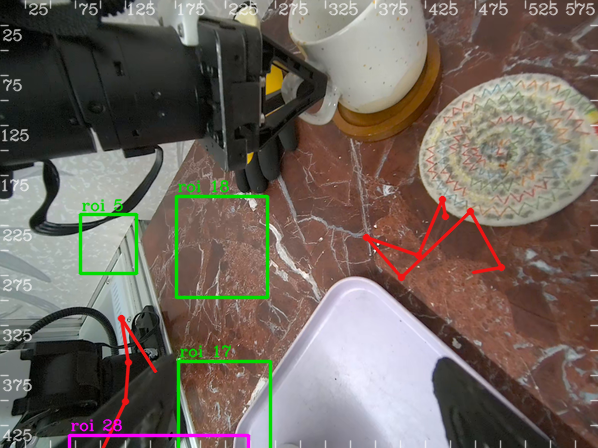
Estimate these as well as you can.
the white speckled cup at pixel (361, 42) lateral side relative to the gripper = Right
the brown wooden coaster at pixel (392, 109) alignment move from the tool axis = 8.6 centimeters to the right; 6.7 centimeters up
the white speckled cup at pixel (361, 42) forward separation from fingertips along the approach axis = 14.2 centimeters
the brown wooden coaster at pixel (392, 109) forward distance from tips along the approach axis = 19.2 centimeters
